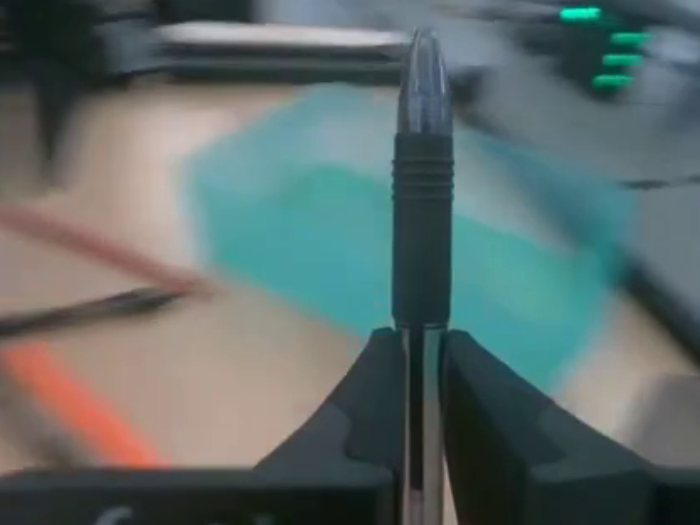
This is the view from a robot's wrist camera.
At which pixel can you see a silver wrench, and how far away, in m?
No silver wrench in view
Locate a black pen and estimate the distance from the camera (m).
column 423, row 192, 0.093 m
